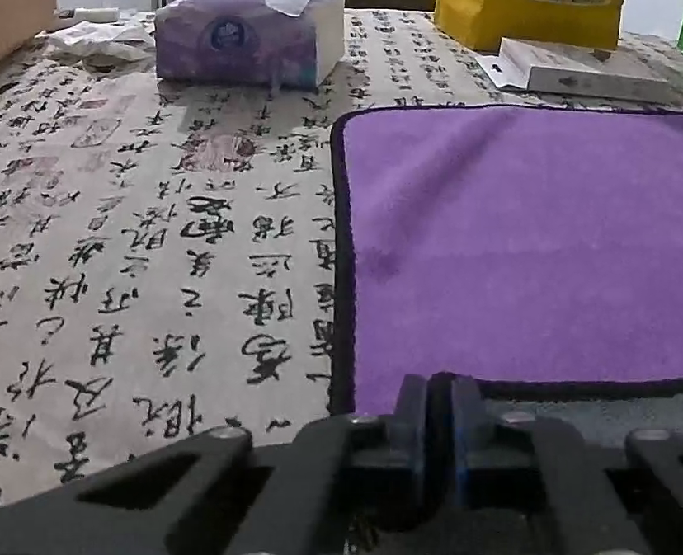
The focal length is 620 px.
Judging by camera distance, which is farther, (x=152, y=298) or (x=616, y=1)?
(x=616, y=1)

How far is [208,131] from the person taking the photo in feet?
1.232

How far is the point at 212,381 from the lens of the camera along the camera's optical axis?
20.4 cm

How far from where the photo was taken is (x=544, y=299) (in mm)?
234

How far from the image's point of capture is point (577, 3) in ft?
1.709

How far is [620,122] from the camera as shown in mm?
397

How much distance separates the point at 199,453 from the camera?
0.087 meters

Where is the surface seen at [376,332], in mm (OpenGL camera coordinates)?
(12, -20, -218)

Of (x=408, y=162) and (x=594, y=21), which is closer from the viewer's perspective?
(x=408, y=162)

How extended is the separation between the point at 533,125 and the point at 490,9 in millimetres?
211

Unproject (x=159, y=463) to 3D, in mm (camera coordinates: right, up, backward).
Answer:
(-27, -27, -85)

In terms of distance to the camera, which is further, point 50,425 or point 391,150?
point 391,150

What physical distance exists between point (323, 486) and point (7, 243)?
253 millimetres

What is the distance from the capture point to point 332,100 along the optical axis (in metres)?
0.424

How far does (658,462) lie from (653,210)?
0.258 meters

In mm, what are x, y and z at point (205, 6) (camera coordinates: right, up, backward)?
(-105, 196, -416)

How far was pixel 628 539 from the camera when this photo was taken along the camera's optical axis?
60 mm

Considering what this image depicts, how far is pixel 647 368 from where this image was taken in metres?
0.201

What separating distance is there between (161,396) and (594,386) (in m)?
0.139

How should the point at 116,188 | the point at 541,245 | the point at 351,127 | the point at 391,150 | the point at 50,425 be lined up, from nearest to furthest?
the point at 50,425 < the point at 541,245 < the point at 116,188 < the point at 391,150 < the point at 351,127

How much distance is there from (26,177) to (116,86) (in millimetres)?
155

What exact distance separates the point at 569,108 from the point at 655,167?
4.58 inches

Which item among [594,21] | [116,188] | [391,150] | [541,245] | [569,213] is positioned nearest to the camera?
[541,245]
